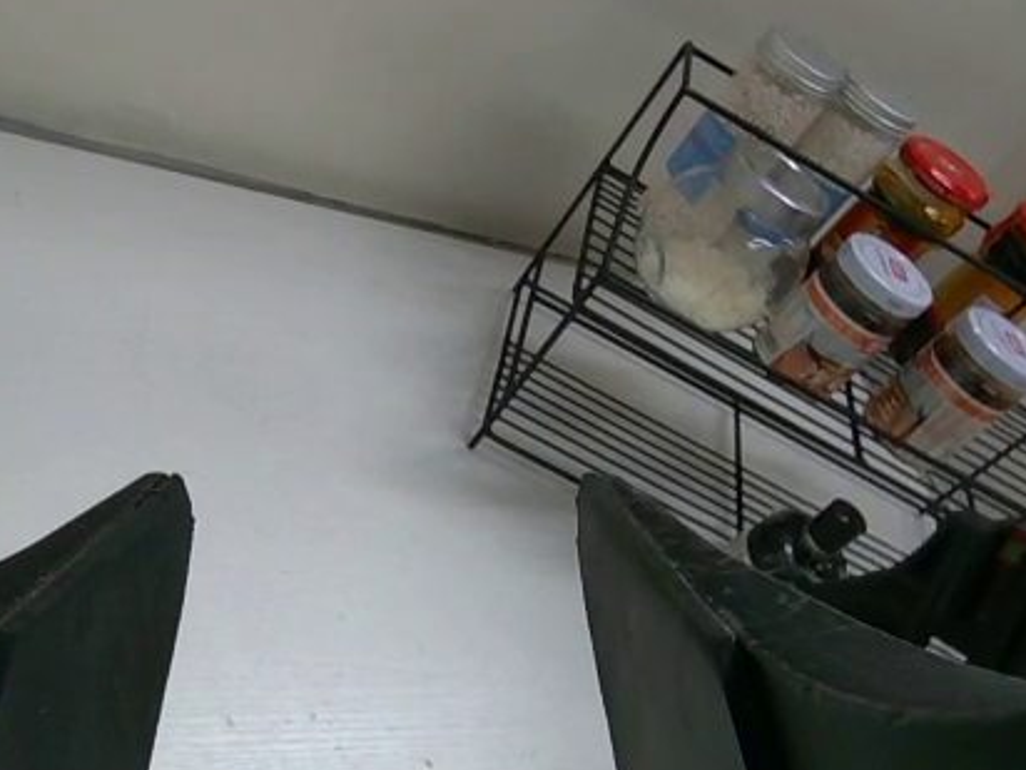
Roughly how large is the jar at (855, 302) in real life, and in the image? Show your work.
Real size ≈ 9.8 cm
Edges: (784, 374), (902, 256)
Apparent size = sqrt((902 - 784)^2 + (374 - 256)^2) = 167 px
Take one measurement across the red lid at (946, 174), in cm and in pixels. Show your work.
Real size ≈ 6.2 cm
Edges: (904, 143), (984, 202)
Apparent size = sqrt((984 - 904)^2 + (202 - 143)^2) = 99 px
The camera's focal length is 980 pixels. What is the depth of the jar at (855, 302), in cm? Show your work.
Distance = focal length * real size / apparent size = 980 * 9.8 / 167 = 57.5 cm
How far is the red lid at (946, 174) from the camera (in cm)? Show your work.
Distance = focal length * real size / apparent size = 980 * 6.2 / 99 = 61.4 cm
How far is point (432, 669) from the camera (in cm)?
54.2
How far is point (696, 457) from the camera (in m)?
0.78
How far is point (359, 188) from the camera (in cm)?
81.1
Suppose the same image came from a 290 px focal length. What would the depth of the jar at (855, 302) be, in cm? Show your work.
Distance = focal length * real size / apparent size = 290 * 9.8 / 167 = 17.0 cm
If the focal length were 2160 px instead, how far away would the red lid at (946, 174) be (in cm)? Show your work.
Distance = focal length * real size / apparent size = 2160 * 6.2 / 99 = 135.3 cm
